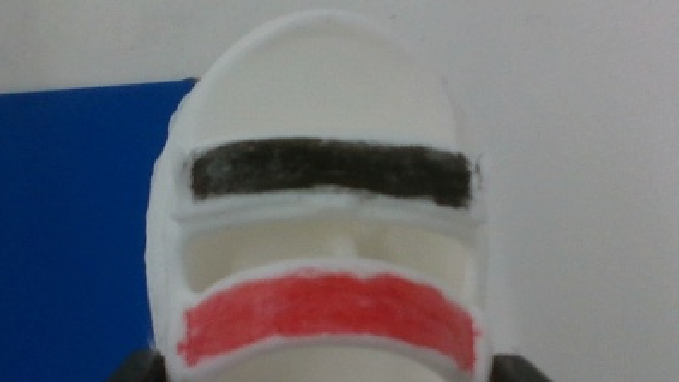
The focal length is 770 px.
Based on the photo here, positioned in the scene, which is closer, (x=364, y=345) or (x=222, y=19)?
(x=364, y=345)

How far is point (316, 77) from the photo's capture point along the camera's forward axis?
11.2 cm

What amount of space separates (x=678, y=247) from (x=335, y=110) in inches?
11.17

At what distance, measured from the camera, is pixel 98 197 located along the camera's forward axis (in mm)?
262

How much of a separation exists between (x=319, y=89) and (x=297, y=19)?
0.19 m

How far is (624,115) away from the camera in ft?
1.12

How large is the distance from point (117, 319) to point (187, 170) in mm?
170

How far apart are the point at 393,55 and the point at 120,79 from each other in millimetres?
106

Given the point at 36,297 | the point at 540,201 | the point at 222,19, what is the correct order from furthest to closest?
the point at 540,201 > the point at 222,19 > the point at 36,297

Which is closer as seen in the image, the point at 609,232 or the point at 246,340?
the point at 246,340

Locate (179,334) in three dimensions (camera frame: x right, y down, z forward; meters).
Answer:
(-0.022, 0.020, 0.103)

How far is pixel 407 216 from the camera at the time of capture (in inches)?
4.26

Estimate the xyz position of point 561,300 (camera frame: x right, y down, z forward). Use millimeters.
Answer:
(92, 46, 331)

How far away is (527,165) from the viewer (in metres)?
0.33

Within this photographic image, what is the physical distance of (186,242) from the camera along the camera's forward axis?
106 mm

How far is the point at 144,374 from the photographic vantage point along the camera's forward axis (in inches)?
4.04

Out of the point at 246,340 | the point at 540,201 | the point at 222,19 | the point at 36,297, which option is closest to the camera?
the point at 246,340

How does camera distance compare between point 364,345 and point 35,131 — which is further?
point 35,131

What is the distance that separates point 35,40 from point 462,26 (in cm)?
16.5

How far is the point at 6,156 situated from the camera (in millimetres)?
253

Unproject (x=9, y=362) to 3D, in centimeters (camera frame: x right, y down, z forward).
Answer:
(-11.0, 5.7, 25.0)

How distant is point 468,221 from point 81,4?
167 millimetres

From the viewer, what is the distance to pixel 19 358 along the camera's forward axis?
0.25 meters
